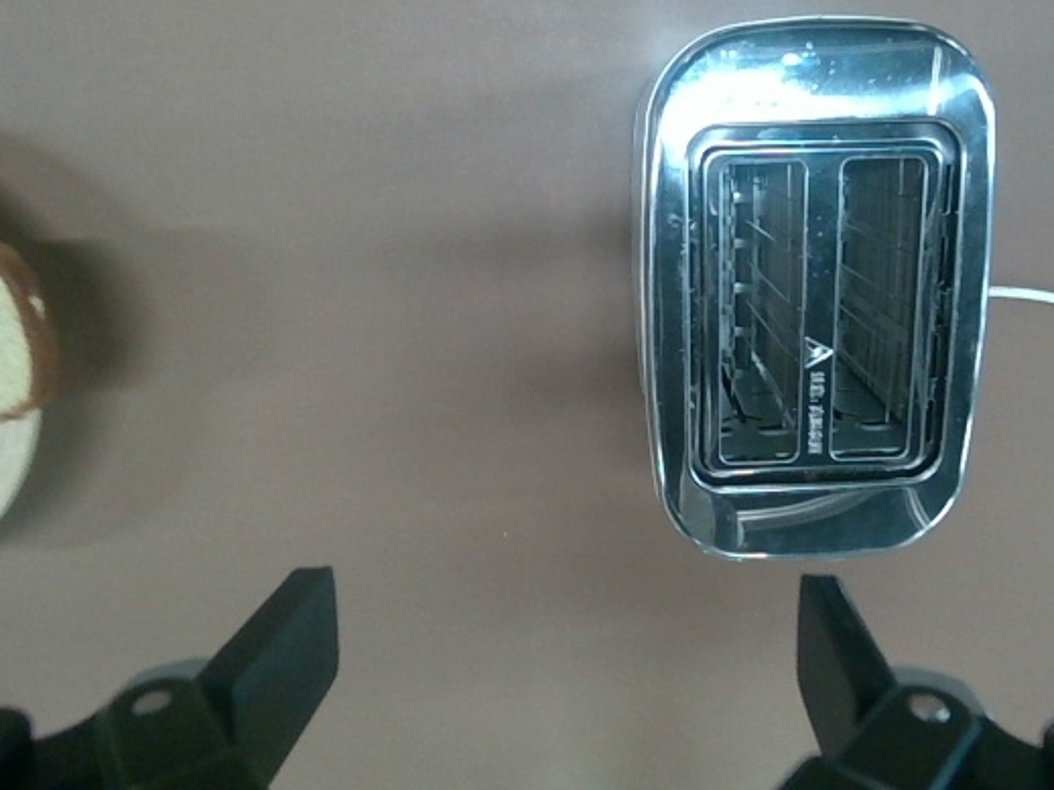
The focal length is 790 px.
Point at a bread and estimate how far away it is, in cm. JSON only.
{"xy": [15, 342], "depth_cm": 47.2}
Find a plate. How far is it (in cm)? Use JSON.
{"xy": [1, 445], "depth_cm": 51.1}
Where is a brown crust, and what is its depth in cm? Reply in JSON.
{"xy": [19, 277], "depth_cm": 47.1}
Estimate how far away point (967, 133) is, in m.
0.33
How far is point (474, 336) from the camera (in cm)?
53.7
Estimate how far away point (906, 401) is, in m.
0.37
